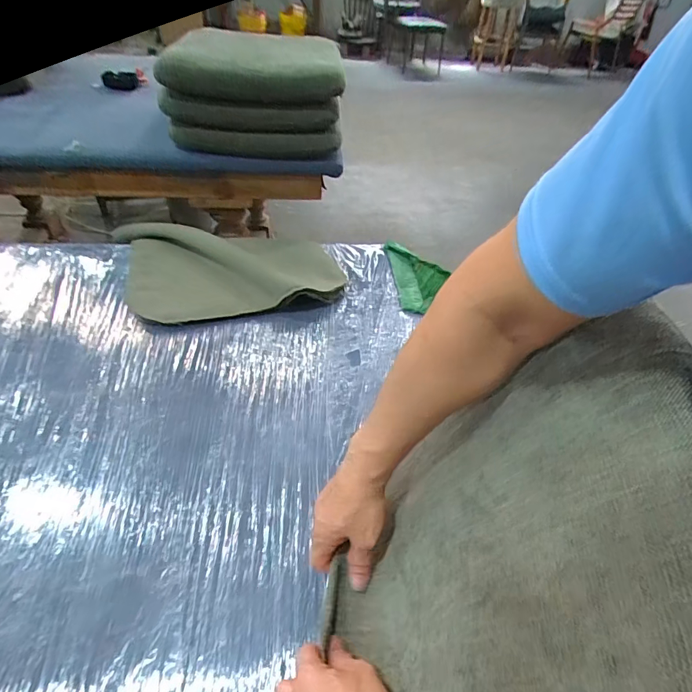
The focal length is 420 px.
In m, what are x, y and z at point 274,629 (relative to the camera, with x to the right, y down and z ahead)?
(-0.082, 0.326, 0.484)

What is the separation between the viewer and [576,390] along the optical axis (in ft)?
1.07

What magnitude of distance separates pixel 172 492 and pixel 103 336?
380mm

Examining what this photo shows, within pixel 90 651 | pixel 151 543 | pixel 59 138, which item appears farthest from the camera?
pixel 59 138

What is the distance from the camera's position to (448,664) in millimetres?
342

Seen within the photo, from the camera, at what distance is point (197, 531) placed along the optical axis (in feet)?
1.81

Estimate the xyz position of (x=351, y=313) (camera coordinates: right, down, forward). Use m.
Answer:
(0.011, -0.067, 0.866)

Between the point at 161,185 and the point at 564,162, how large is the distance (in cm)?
111.1

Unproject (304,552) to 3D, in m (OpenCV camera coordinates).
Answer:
(-0.054, 0.268, 0.545)

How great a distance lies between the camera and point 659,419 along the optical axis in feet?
0.87

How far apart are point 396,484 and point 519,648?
0.25m

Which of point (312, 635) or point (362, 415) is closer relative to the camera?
point (312, 635)

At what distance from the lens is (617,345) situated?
1.020ft

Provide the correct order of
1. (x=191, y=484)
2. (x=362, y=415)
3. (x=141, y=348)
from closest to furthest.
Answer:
(x=191, y=484) → (x=362, y=415) → (x=141, y=348)

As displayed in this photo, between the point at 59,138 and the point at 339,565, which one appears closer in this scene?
the point at 339,565

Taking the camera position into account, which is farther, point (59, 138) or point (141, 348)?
point (59, 138)

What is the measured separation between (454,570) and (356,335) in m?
0.50

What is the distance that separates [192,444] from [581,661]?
541 millimetres

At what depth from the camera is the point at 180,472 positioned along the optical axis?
0.61 m

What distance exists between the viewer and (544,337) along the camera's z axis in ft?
1.08

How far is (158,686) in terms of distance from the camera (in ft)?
1.47

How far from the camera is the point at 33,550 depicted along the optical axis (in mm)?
529

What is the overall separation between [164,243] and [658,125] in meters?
0.93
